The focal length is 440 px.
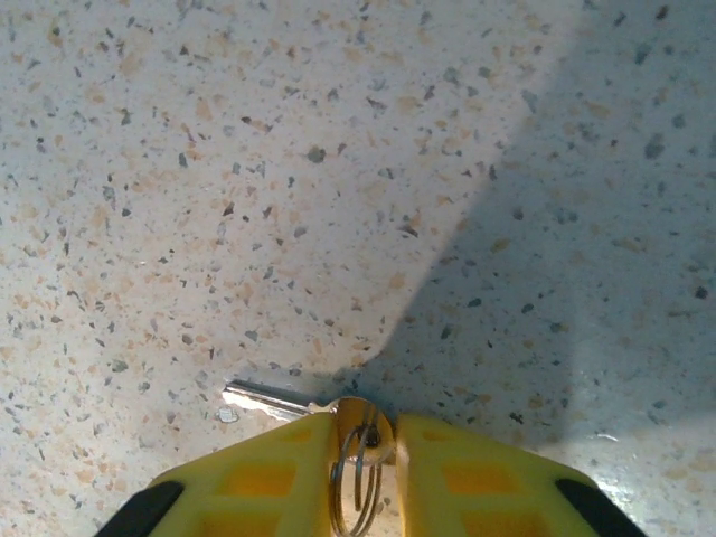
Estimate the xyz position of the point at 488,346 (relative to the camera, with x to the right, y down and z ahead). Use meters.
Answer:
(0.026, 0.015, 0.088)

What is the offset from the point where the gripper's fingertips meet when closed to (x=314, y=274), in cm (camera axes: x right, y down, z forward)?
(-1.1, -3.4, 0.0)

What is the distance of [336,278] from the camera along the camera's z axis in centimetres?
9.2

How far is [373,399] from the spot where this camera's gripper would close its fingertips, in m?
0.008

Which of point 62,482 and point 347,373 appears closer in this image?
point 347,373

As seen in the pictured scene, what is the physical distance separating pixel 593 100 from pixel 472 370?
0.06 m

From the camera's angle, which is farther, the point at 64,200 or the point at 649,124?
the point at 64,200

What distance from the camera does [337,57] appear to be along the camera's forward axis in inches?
3.42

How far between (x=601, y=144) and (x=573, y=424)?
0.176 ft

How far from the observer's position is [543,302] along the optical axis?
0.08 m

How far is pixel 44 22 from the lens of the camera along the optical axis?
9.9 cm

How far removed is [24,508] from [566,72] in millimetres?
168

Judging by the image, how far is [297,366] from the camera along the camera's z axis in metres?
0.10

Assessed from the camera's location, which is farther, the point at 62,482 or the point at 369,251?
the point at 62,482

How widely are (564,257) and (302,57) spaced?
0.213 feet

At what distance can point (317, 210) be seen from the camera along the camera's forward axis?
9.1cm

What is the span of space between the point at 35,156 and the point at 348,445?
10.0 cm

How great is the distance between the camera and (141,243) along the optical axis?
0.10 metres

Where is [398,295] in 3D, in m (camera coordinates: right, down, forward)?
(0.008, 0.005, 0.090)

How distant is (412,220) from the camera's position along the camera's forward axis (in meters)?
0.09

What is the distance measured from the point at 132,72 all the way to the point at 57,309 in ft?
0.20

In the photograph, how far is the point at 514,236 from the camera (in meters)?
0.08

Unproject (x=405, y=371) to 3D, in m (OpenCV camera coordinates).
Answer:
(0.010, 0.021, 0.092)

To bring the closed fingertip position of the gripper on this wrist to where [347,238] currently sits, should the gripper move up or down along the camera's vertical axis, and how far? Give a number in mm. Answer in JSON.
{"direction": "up", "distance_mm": 42}

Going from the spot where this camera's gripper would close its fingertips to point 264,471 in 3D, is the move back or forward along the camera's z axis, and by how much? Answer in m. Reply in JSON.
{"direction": "back", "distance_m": 0.021}
